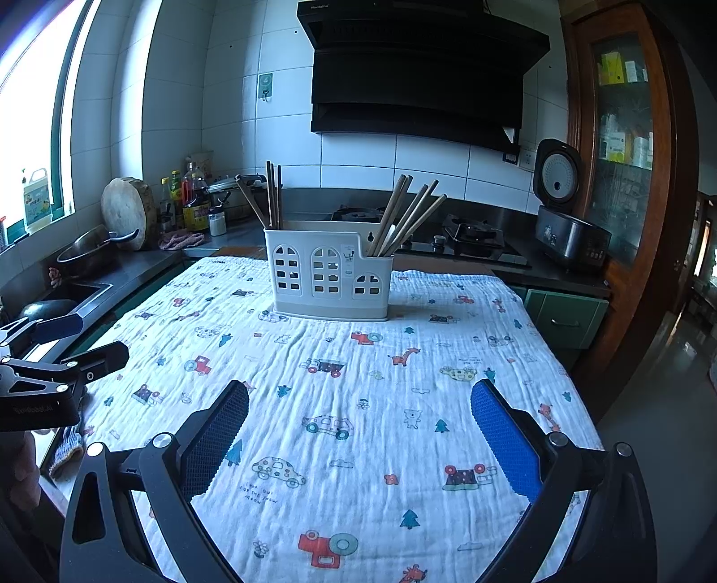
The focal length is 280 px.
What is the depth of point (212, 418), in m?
0.077
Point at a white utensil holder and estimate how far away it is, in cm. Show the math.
Pixel: (325, 276)
Edge pixels: (269, 269), (390, 272)
Apparent size = sqrt((390 - 269)**2 + (272 - 269)**2) = 121 px
Actual size ~ 18.7 cm
Depth = focal length * actual size / apparent size = 280 * 18.7 / 121 = 43.3 cm
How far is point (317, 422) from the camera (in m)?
0.266
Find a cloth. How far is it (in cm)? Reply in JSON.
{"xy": [170, 241], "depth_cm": 78.2}
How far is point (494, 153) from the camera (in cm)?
99.1
